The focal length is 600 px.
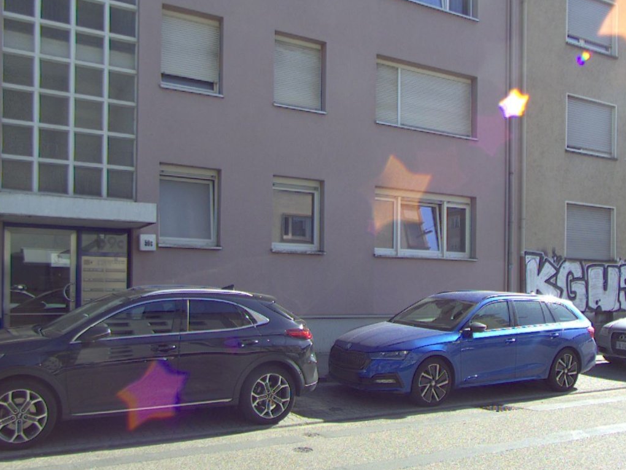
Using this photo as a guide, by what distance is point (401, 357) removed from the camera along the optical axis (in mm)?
7800

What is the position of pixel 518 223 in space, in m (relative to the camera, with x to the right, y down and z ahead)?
(5.10, -0.24, 15.17)

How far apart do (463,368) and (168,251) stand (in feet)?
18.1

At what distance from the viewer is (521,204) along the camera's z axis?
15.5 m

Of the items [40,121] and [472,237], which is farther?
[472,237]

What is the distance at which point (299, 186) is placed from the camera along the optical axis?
12.5m

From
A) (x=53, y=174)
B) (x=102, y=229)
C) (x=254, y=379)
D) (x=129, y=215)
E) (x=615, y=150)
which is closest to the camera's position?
(x=254, y=379)

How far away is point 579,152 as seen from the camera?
16.6m

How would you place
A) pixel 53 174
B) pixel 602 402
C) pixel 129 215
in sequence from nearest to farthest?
1. pixel 602 402
2. pixel 129 215
3. pixel 53 174

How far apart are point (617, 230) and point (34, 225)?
15142 mm

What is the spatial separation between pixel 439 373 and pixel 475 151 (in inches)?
306

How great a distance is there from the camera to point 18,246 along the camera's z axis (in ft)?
44.9

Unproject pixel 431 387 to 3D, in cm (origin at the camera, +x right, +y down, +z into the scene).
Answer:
(159, 196, 797)

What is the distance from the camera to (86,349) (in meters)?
5.97

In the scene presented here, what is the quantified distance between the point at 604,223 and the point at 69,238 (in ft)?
46.3

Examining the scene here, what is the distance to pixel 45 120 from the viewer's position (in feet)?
32.9

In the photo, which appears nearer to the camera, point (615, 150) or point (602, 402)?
point (602, 402)

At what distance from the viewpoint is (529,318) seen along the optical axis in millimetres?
9178

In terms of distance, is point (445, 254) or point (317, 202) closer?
point (317, 202)

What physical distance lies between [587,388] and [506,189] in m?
6.51

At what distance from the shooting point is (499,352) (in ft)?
28.7

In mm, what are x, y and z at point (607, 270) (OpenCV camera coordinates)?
(8308, 985, 17133)

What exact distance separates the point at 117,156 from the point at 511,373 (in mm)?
7860
